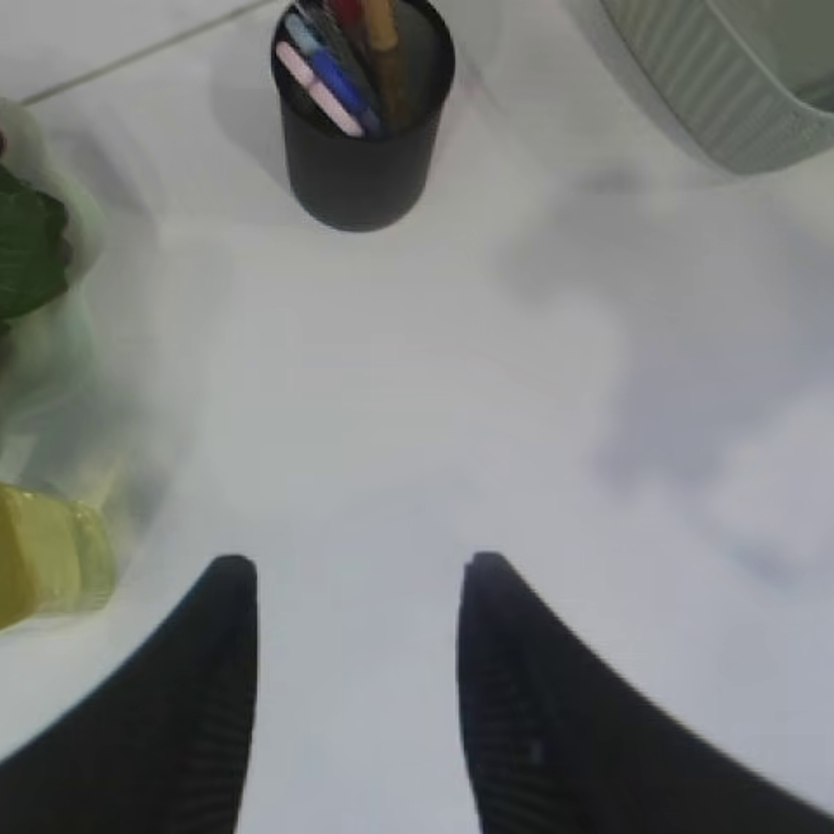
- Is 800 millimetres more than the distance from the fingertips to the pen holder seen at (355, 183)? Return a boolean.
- true
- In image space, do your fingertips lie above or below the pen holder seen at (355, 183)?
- below
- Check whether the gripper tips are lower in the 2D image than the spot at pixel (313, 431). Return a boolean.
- true
